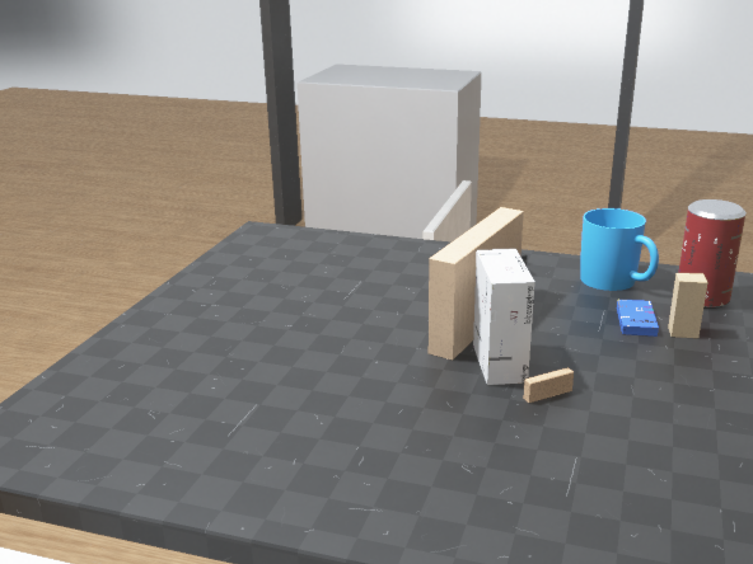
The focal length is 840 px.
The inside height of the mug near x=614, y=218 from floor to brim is 8 centimetres.
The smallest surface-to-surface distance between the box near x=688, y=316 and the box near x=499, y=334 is 19 centimetres.
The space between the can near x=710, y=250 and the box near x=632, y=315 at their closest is 5 centimetres.
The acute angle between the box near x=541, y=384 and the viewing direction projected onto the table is 66 deg.
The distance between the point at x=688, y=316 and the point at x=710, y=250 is 10 centimetres.
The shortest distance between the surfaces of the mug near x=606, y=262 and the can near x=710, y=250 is 3 centimetres.
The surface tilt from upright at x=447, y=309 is 0 deg.
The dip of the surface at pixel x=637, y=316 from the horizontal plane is 0 deg.
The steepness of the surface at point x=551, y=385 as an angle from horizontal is 89 deg.
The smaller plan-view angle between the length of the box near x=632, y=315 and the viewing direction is 10 deg.
